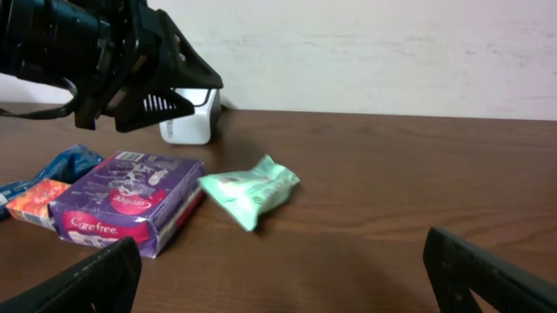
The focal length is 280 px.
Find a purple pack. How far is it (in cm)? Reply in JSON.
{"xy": [134, 199], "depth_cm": 28.0}
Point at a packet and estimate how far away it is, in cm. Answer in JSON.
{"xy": [250, 191], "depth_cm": 31.5}
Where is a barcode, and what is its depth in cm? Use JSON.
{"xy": [134, 156], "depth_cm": 34.7}
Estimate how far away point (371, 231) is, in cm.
31.7
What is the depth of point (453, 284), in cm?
8.1
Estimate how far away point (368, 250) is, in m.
0.294
